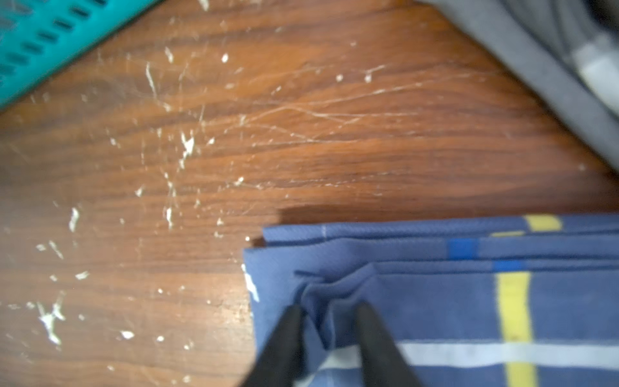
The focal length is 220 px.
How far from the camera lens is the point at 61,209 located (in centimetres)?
14.0

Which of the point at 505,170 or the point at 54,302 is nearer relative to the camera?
the point at 505,170

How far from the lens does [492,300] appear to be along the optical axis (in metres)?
0.084

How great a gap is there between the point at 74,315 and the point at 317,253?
174 millimetres

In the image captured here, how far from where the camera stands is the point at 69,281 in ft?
0.465

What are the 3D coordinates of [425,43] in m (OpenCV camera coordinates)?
(0.049, -0.061, 0.095)

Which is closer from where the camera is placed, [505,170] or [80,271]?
[505,170]

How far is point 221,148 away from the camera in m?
0.116

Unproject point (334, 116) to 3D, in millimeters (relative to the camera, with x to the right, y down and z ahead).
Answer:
(11, -34, 104)

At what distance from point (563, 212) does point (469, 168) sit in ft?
0.127

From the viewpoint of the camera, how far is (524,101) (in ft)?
0.291

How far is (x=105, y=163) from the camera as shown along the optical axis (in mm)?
132

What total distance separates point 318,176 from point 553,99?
0.097 meters

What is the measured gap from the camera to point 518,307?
3.25 inches

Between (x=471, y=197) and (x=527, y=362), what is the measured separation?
0.061m

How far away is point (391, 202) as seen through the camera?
0.100 meters

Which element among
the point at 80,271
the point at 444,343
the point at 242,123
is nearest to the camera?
the point at 444,343
